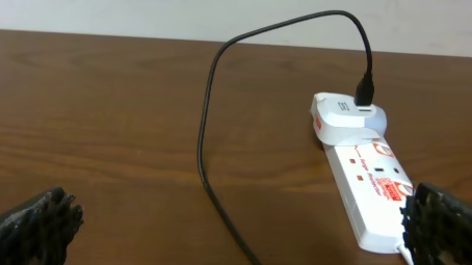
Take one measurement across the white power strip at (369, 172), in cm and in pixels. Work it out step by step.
Actual size ~ 15.7 cm
Edges: (339, 94), (399, 251)
Apparent size = sqrt((399 - 339)**2 + (251 - 94)**2) = 168 px
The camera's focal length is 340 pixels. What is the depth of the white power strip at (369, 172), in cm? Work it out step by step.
Depth = focal length * actual size / apparent size = 340 * 15.7 / 168 = 31.8 cm
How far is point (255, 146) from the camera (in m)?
0.369
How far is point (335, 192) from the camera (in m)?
0.317
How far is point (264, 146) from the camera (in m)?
0.370
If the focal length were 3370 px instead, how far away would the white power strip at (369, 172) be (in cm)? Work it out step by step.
Depth = focal length * actual size / apparent size = 3370 * 15.7 / 168 = 314.9 cm
